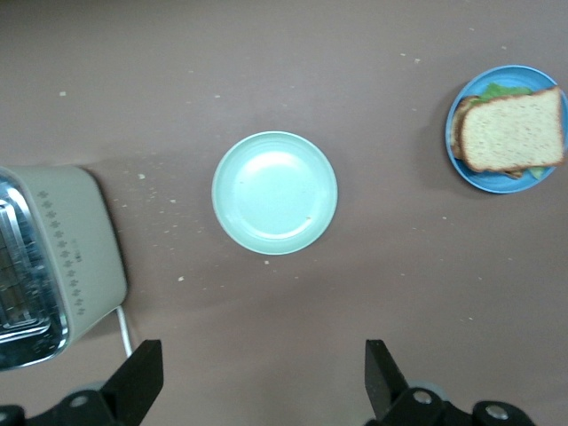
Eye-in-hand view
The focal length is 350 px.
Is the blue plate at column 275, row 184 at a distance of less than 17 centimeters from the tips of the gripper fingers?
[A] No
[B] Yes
A
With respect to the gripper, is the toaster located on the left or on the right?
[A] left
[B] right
A
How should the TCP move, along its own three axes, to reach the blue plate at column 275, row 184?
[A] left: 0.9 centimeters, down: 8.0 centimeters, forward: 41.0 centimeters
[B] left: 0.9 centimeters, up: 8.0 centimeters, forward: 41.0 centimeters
B
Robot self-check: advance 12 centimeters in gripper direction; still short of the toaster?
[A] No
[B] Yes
B
